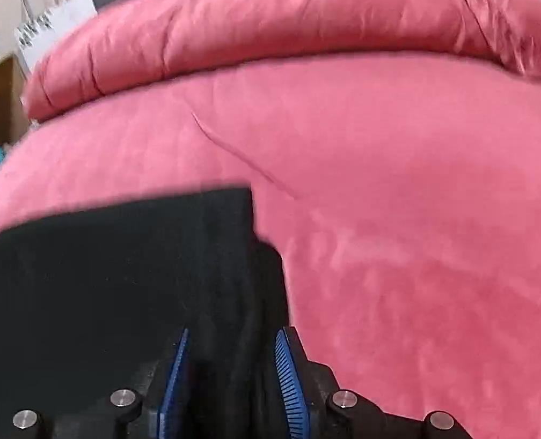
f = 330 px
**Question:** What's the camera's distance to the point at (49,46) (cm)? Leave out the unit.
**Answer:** 140.2

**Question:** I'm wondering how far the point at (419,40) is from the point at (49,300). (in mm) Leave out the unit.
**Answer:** 739

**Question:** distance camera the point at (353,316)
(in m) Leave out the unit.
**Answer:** 0.205

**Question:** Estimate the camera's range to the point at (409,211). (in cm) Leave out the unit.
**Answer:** 25.9

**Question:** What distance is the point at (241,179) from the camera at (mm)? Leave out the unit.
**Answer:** 316

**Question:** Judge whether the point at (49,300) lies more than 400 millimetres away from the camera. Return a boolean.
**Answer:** false

